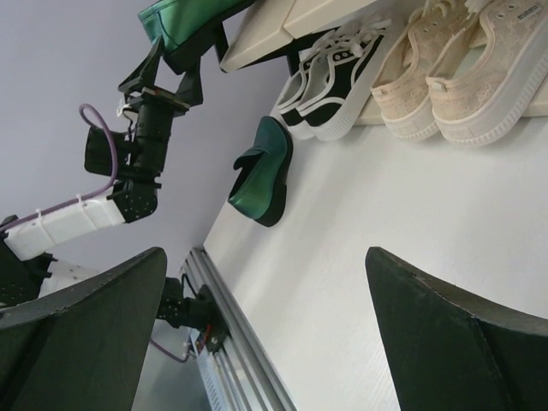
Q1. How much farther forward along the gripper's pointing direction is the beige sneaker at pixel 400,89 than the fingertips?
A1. 27.2 cm

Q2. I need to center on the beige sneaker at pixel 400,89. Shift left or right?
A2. right

